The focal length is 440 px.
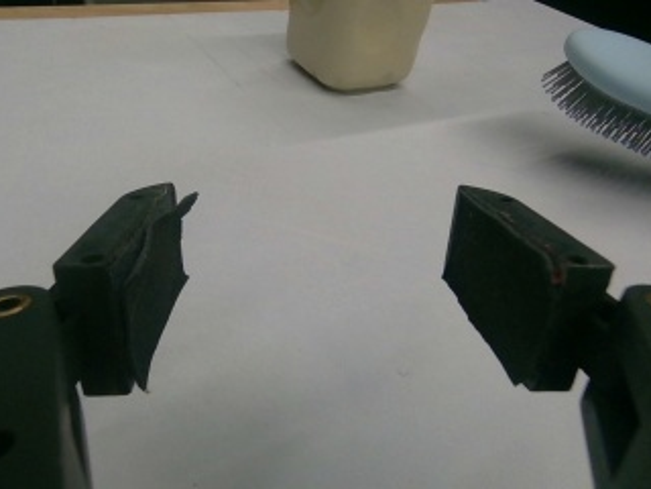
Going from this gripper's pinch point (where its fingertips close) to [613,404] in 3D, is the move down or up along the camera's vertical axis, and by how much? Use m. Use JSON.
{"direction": "down", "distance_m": 0.029}

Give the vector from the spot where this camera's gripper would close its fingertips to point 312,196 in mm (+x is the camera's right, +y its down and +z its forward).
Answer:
(-4, -20, 119)

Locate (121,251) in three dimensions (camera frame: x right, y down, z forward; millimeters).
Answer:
(-36, 1, 75)

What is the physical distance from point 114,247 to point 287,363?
0.296ft

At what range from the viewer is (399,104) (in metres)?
0.328

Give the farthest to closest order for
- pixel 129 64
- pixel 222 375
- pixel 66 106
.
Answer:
pixel 129 64 > pixel 66 106 > pixel 222 375

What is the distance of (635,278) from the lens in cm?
22.4

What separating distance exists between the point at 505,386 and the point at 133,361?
0.134 metres

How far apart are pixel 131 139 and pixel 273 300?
0.443ft

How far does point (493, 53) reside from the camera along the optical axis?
0.456 meters

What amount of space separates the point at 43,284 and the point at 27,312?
0.351 ft

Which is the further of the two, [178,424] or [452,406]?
[452,406]

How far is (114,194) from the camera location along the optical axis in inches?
7.91

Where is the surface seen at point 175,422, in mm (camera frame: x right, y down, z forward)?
(-45, 54, 130)

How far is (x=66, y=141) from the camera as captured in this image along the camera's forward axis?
8.89 inches

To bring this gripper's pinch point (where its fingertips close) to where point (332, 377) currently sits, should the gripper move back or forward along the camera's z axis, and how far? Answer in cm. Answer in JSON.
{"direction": "forward", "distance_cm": 4.5}

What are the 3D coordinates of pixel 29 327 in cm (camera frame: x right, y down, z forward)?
(-4.5, 1.3, 6.4)

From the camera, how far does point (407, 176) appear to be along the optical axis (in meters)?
0.257

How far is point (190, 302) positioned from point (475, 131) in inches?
9.39

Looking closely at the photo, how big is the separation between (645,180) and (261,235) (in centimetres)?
26.4

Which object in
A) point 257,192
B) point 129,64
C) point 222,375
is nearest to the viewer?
point 222,375

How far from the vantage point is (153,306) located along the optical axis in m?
0.088

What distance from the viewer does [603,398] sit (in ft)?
0.244

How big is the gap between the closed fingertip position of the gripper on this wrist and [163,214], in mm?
35

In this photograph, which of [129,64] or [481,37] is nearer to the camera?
[129,64]

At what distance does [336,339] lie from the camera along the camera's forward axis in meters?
0.164

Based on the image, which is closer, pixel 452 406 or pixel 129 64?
pixel 452 406
